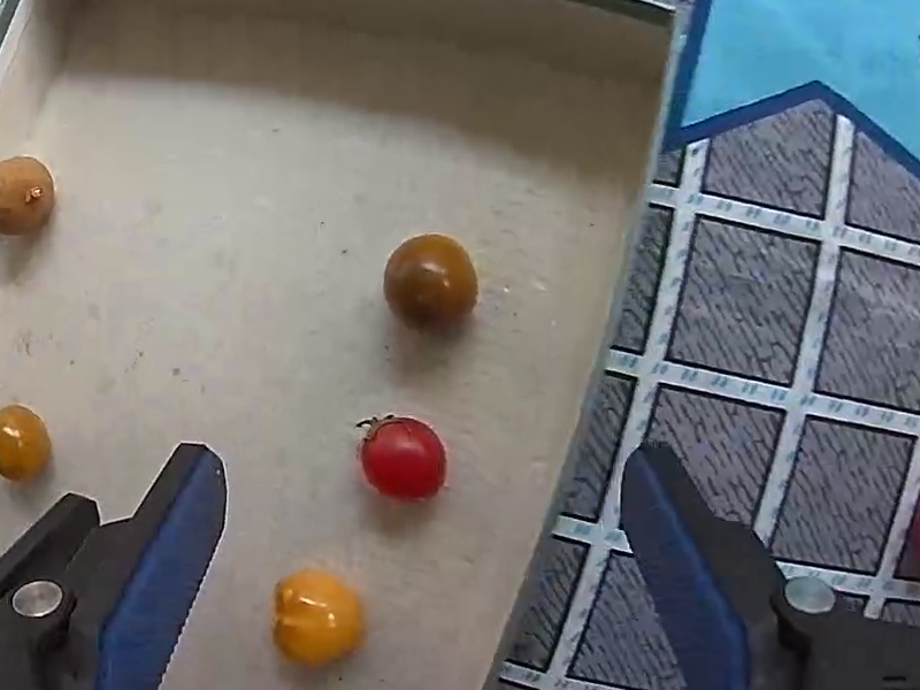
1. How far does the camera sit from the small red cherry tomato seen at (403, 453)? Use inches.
It's roughly 6.2 inches from the lens.
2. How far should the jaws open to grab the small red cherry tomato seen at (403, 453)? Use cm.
That'd be about 2.0 centimeters.
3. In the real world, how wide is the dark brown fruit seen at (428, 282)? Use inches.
About 0.8 inches, judging by the image.
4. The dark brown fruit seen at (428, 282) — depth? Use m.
It's roughly 0.158 meters from the lens.
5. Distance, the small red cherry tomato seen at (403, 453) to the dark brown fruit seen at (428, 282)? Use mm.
Estimated: 39 millimeters.
